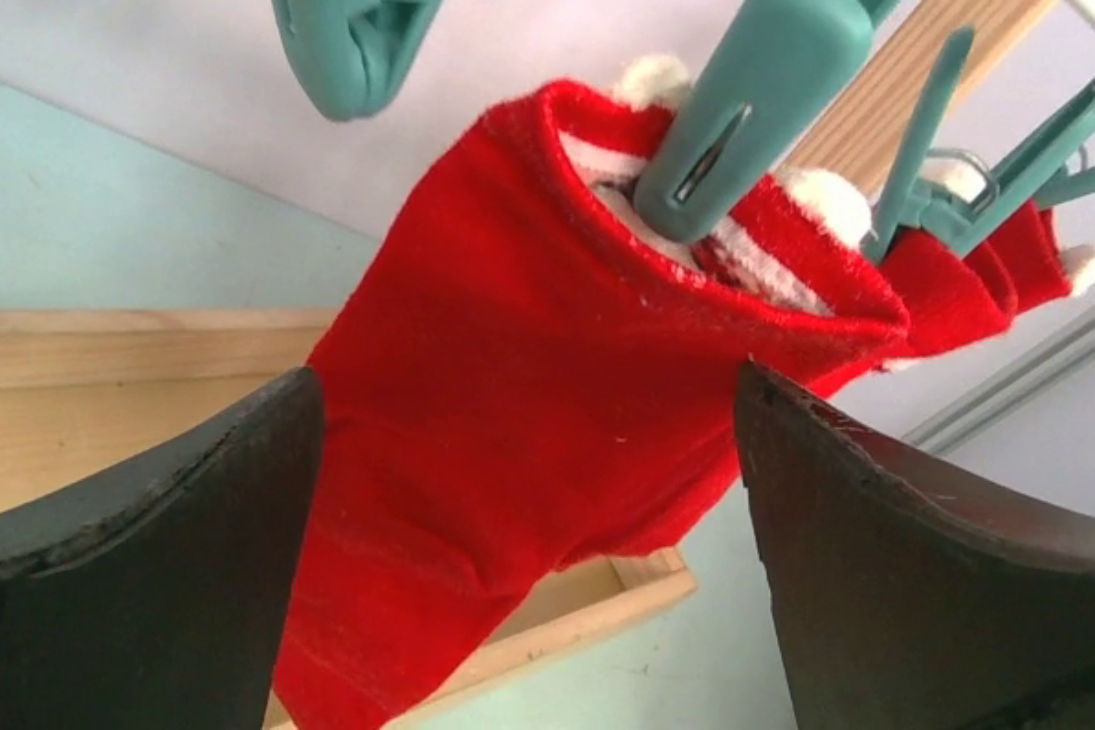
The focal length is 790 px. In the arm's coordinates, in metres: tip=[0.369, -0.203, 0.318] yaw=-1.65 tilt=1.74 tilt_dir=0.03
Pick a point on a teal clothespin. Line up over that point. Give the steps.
Teal clothespin: at (789, 55)
Going straight down, the gripper lands at: (529, 386)
Error right in the picture ≈ -0.003 m
Error up in the picture ≈ 0.003 m
Picture right, in the arm's axes = (cos(yaw), sin(yaw)) = (cos(-1.65), sin(-1.65)) = (-0.079, -0.997)
Picture up, in the arm's axes = (-sin(yaw), cos(yaw)) = (0.997, -0.079)
Move = error right · picture right + error up · picture up = -0.003 · (-0.079, -0.997) + 0.003 · (0.997, -0.079) = (0.003, 0.003) m
New position = tip + move = (0.369, -0.203) + (0.003, 0.003) = (0.372, -0.200) m
Length of the move = √(0.003² + 0.003²) = 0.004 m
Lined up before the move (within 0.02 m)? 0.004 < 0.02, so yes
